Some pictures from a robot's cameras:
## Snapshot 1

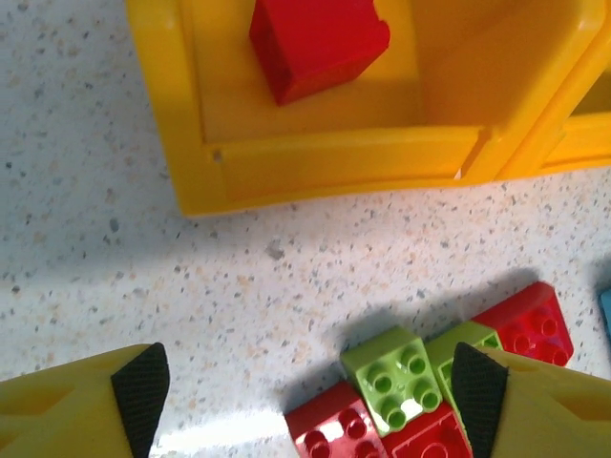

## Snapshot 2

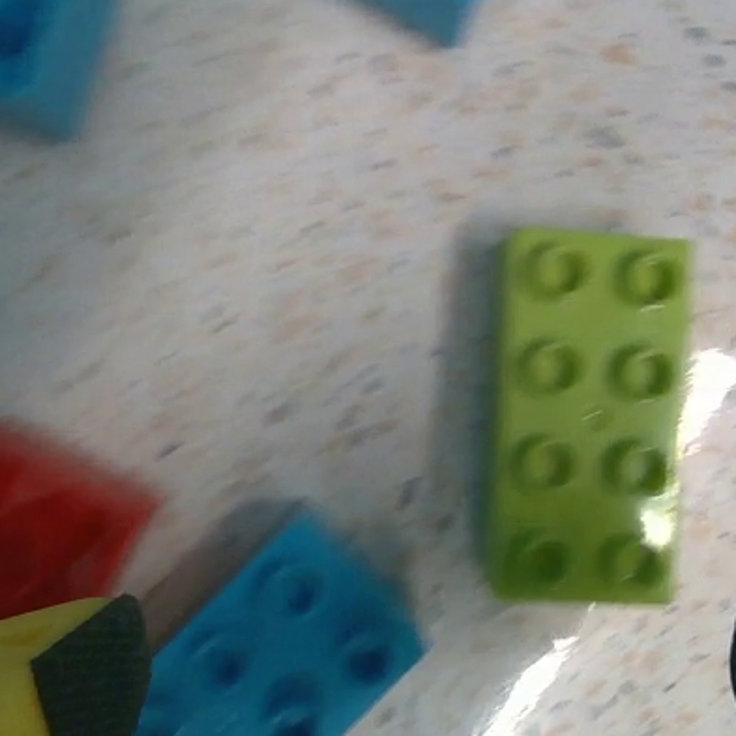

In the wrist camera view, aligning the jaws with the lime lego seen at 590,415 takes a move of 25 mm to the right and 10 mm up.
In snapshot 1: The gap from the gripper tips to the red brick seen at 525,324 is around 124 mm.
